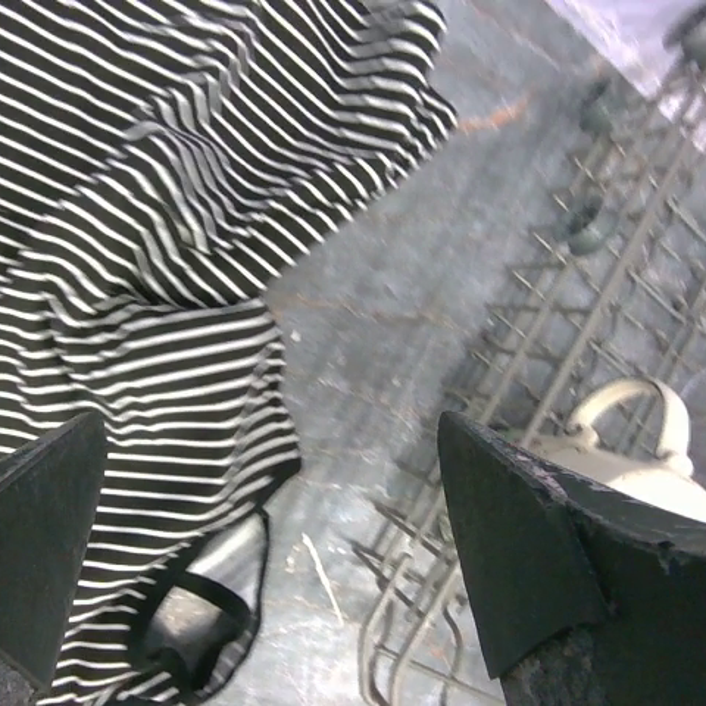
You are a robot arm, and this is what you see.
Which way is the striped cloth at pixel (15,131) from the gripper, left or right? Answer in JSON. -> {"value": "left"}
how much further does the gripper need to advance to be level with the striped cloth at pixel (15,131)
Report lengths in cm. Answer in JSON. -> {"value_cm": 17.8}
